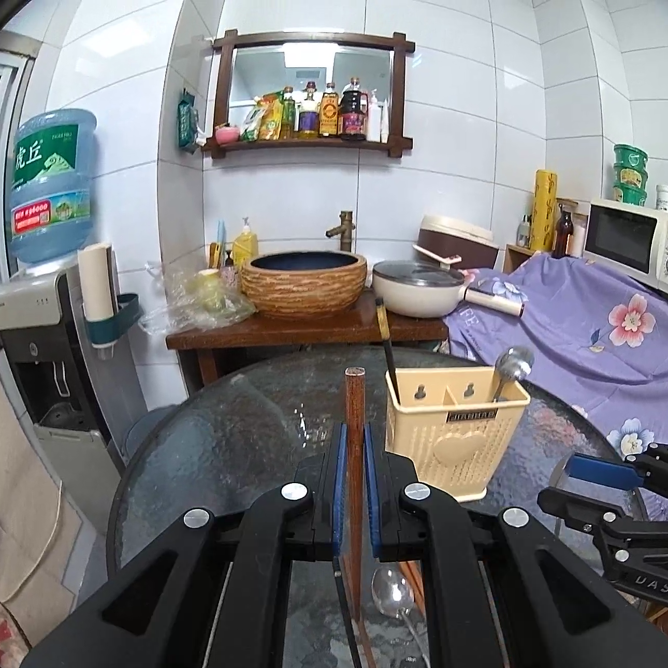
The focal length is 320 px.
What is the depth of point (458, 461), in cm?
31.3
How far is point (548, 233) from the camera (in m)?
1.075
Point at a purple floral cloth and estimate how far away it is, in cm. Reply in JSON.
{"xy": [615, 351], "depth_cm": 67.8}
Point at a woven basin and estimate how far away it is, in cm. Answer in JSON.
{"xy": [307, 284], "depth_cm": 79.5}
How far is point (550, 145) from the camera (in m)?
1.049
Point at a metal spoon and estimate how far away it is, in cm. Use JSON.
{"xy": [393, 597], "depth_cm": 22.4}
